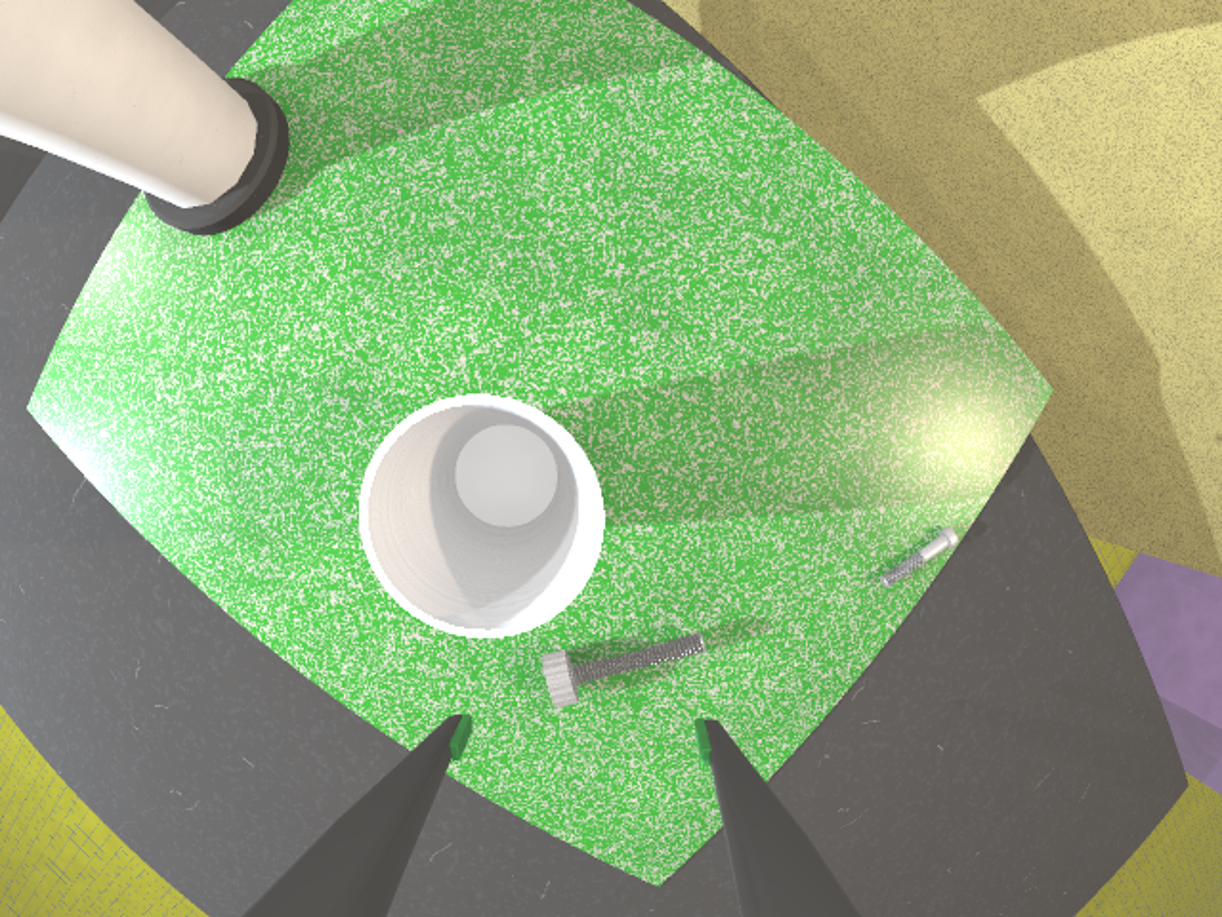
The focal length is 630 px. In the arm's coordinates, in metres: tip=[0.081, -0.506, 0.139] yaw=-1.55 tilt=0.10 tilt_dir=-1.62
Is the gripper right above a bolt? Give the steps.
Bolt: at (571, 677)
Going straight down, the gripper lands at: (568, 554)
Gap right in the picture ~ 0.000 m
Gap up in the picture ~ -0.059 m
Picture right, in the arm's axes = (cos(yaw), sin(yaw)) = (cos(-1.55), sin(-1.55)) = (0.021, -1.000)
Picture up, in the arm's axes = (-sin(yaw), cos(yaw)) = (1.000, 0.021)
Move = gap right * picture right + gap up * picture up = 0.000 * (0.021, -1.000) + (-0.059) * (1.000, 0.021) = (-0.059, -0.001) m
Goal = tip + move = (0.081, -0.506) + (-0.059, -0.001) = (0.022, -0.507) m
Length of the move = sqrt((-0.059)**2 + (-0.001)**2) = 0.059 m
Lined up (within 0.02 m)? 0.059 >= 0.02, so no
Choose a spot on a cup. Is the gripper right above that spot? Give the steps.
Cup: at (482, 516)
Going straight down, the gripper lands at: (568, 554)
Gap right in the picture ~ -0.043 m
Gap up in the picture ~ 0.022 m
Picture right, in the arm's axes = (cos(yaw), sin(yaw)) = (cos(-1.55), sin(-1.55)) = (0.021, -1.000)
Picture up, in the arm's axes = (-sin(yaw), cos(yaw)) = (1.000, 0.021)
Move = gap right * picture right + gap up * picture up = -0.043 * (0.021, -1.000) + 0.022 * (1.000, 0.021) = (0.021, 0.043) m
Goal = tip + move = (0.081, -0.506) + (0.021, 0.043) = (0.102, -0.463) m
Length of the move = sqrt(0.021**2 + 0.043**2) = 0.048 m
Lined up (within 0.02 m)? 0.048 >= 0.02, so no
